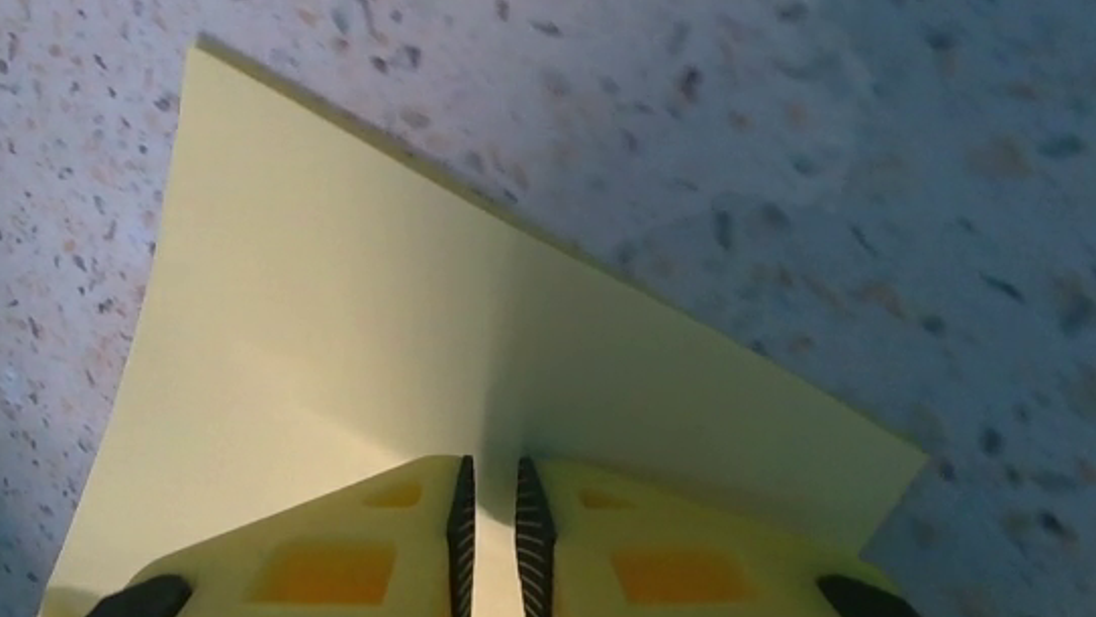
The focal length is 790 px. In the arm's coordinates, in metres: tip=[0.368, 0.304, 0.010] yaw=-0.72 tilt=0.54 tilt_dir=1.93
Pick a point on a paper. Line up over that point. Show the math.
Paper: pixel (348, 324)
Spot straight below the gripper: (506, 488)
Gap right in the picture ≈ -0.022 m
Gap up in the picture ≈ 0.018 m
Picture right, in the arm's axes = (cos(yaw), sin(yaw)) = (cos(-0.72), sin(-0.72)) = (0.752, -0.659)
Picture up, in the arm's axes = (-sin(yaw), cos(yaw)) = (0.659, 0.752)
Move = gap right × picture right + gap up × picture up = -0.022 × (0.752, -0.659) + 0.018 × (0.659, 0.752) = (-0.005, 0.028) m
Goal = tip + move = (0.368, 0.304) + (-0.005, 0.028) = (0.363, 0.332) m
Distance to move = √((-0.005)² + 0.028²) = 0.028 m
Lined up to begin with (within 0.02 m)? 0.028 ≥ 0.02, so no
